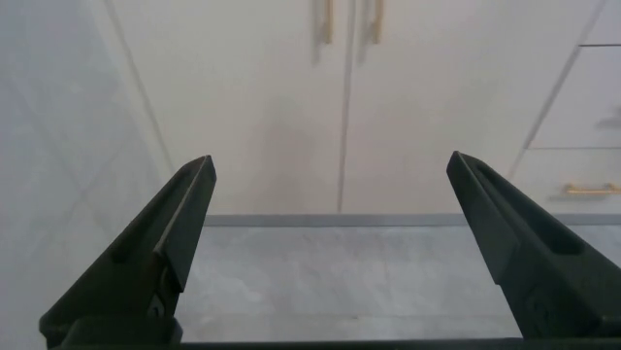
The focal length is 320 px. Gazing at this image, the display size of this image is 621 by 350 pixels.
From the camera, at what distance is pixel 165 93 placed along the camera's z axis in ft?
2.047

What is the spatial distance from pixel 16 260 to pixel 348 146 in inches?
23.16

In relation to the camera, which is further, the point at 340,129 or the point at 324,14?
the point at 340,129

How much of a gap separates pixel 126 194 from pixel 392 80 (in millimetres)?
575

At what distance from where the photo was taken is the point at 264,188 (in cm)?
78.5

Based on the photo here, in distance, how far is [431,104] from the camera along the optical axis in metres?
0.625

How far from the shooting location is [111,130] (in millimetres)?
584

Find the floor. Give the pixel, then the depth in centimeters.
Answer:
(339, 282), 81.5 centimeters

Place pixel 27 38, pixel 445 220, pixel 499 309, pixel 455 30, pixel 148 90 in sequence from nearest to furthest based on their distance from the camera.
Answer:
pixel 27 38
pixel 455 30
pixel 148 90
pixel 499 309
pixel 445 220

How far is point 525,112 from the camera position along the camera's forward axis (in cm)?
62.9

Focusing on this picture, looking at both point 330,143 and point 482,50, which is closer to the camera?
point 482,50

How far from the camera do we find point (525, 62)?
563 millimetres

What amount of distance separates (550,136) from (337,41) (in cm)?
51.8

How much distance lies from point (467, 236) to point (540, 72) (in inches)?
19.24

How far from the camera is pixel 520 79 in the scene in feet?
1.914

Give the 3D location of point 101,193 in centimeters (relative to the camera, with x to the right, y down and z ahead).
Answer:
(-38.0, 2.7, 56.3)

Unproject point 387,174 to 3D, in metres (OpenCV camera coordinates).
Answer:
(0.188, -0.012, 0.750)

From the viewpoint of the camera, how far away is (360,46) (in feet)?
1.817
